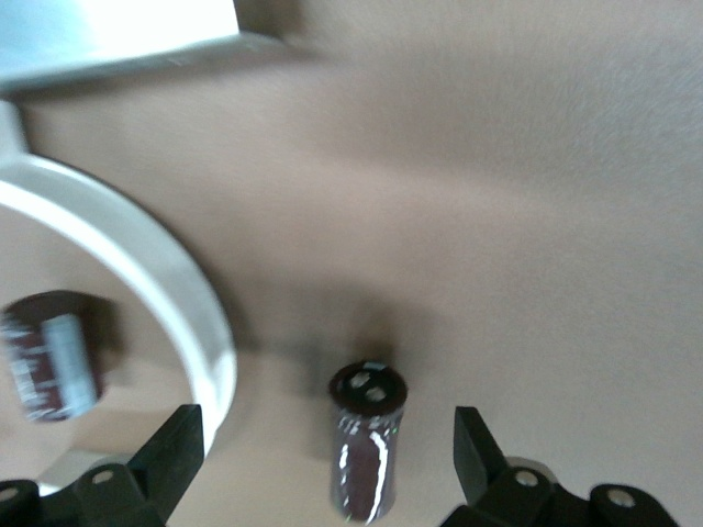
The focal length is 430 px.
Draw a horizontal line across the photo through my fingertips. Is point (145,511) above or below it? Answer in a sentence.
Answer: Point (145,511) appears below the fingertips in the photo.
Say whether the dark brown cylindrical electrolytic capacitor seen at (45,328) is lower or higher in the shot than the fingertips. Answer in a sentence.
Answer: In the shot, the dark brown cylindrical electrolytic capacitor seen at (45,328) appears higher than the fingertips.
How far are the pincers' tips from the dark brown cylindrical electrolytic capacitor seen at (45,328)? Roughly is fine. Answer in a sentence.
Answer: The Euclidean distance from the gripper fingertips to the dark brown cylindrical electrolytic capacitor seen at (45,328) is 11 cm.
